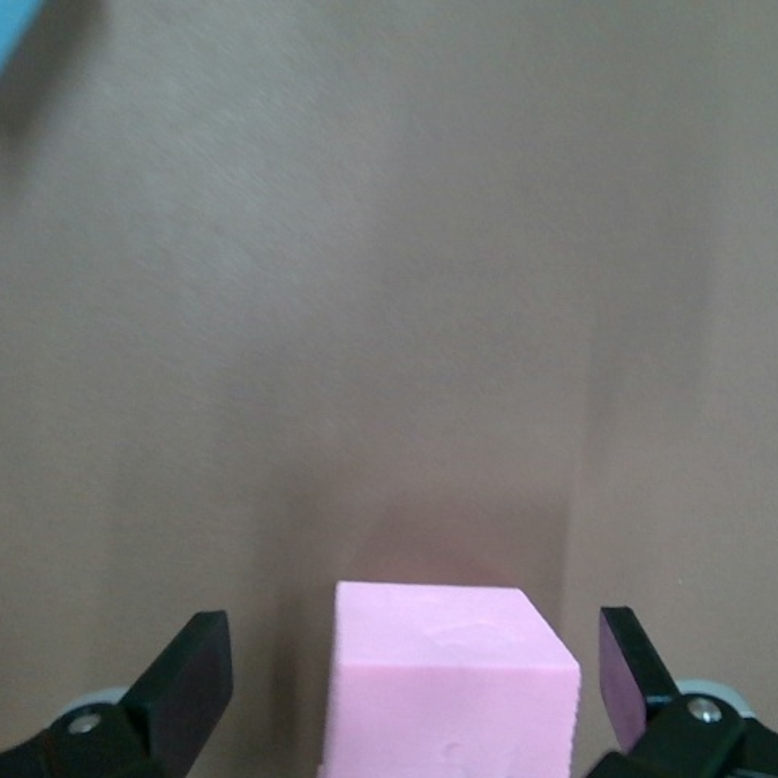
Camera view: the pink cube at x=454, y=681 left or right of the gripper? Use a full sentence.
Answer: The pink cube at x=454, y=681 lies to the gripper's right.
